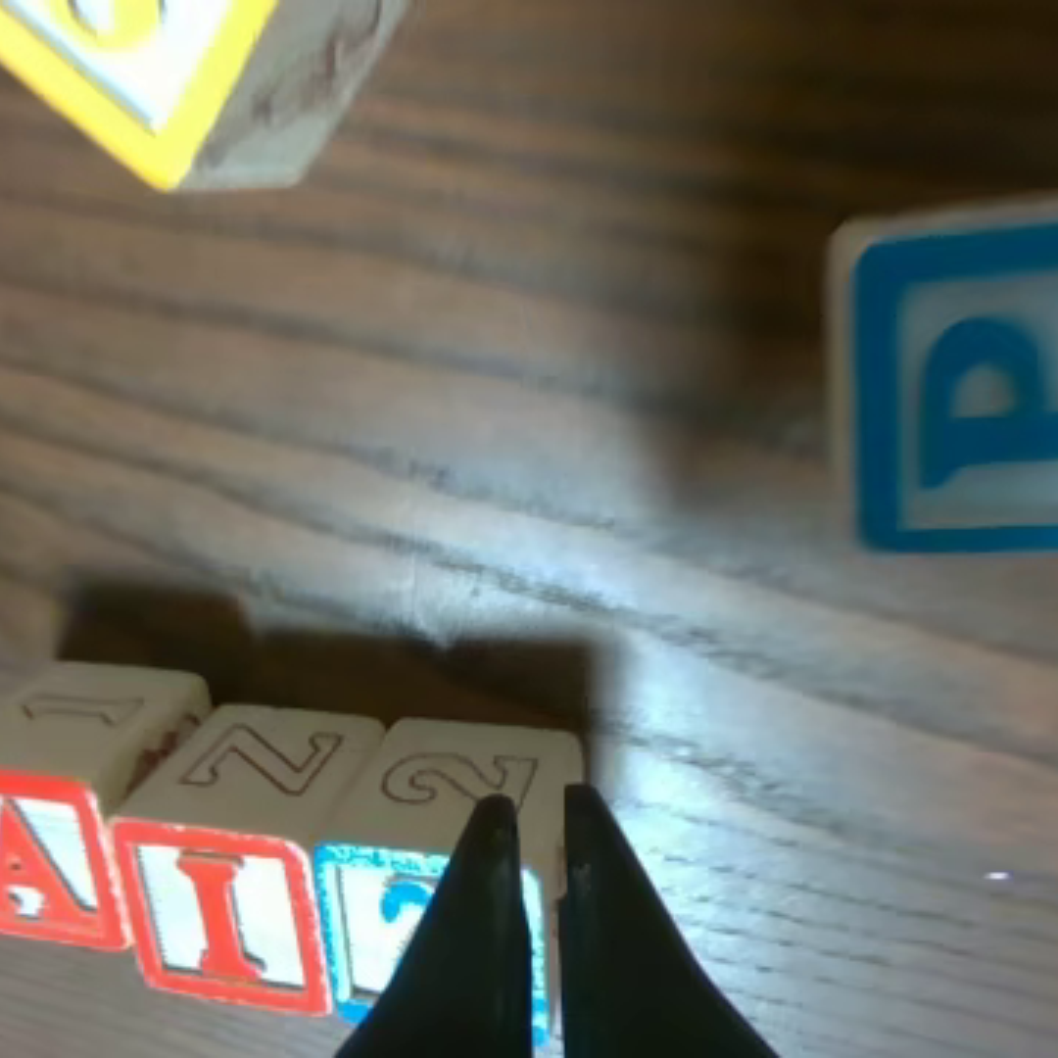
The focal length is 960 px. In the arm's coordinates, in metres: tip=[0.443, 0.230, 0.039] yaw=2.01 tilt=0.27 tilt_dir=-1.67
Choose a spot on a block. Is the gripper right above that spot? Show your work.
Block: at (1033, 336)
Spot straight below the gripper: (585, 682)
Error right in the picture ~ 0.043 m
Error up in the picture ~ 0.053 m
Picture right, in the arm's axes = (cos(yaw), sin(yaw)) = (cos(2.01), sin(2.01)) = (-0.425, 0.905)
Picture up, in the arm's axes = (-sin(yaw), cos(yaw)) = (-0.905, -0.425)
Move = error right * picture right + error up * picture up = 0.043 * (-0.425, 0.905) + 0.053 * (-0.905, -0.425) = (-0.066, 0.016) m
Goal = tip + move = (0.443, 0.230) + (-0.066, 0.016) = (0.377, 0.246) m
Distance to move = sqrt((-0.066)**2 + 0.016**2) = 0.068 m
Lined up (within 0.02 m)? 0.068 >= 0.02, so no
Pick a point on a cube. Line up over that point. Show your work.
Cube: at (221, 818)
Spot straight below the gripper: (585, 682)
Error right in the picture ~ -0.044 m
Error up in the picture ~ -0.013 m
Picture right, in the arm's axes = (cos(yaw), sin(yaw)) = (cos(2.01), sin(2.01)) = (-0.425, 0.905)
Picture up, in the arm's axes = (-sin(yaw), cos(yaw)) = (-0.905, -0.425)
Move = error right * picture right + error up * picture up = -0.044 * (-0.425, 0.905) + (-0.013) * (-0.905, -0.425) = (0.030, -0.034) m
Goal = tip + move = (0.443, 0.230) + (0.030, -0.034) = (0.473, 0.196) m
Distance to move = sqrt(0.030**2 + (-0.034)**2) = 0.045 m
Lined up before the move (within 0.02 m)? 0.045 >= 0.02, so no
